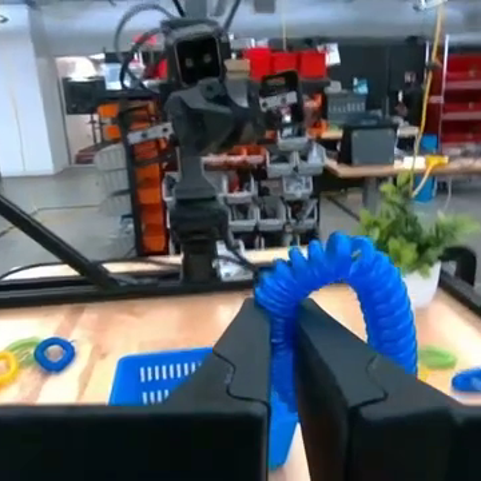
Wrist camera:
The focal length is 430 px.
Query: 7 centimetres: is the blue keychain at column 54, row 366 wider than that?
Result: No
